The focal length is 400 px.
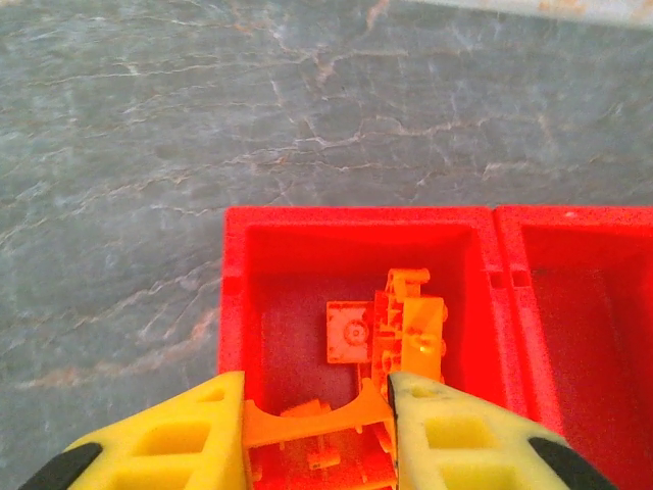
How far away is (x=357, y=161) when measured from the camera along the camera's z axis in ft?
0.900

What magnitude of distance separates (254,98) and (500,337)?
0.729 feet

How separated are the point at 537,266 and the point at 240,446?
23.3 cm

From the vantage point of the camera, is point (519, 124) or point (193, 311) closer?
point (193, 311)

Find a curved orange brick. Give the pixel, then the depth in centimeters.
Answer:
(306,422), 8.4 centimeters

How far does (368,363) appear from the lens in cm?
21.1

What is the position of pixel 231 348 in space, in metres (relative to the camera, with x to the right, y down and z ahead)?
(-0.034, 0.039, 0.152)

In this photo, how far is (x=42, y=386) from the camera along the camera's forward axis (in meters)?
0.214

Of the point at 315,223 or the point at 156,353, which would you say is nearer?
the point at 315,223

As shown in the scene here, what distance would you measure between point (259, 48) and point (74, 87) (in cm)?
13.2

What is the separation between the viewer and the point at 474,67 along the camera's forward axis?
0.311 meters

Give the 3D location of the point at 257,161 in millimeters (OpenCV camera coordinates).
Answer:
(-43, -56, 268)

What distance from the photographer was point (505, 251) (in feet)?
0.572

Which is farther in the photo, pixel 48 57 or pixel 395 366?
pixel 48 57

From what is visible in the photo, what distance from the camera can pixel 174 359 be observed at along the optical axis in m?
0.224

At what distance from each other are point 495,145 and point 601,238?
4.57 inches

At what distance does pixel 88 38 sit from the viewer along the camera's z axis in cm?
29.0

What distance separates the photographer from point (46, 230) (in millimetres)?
241
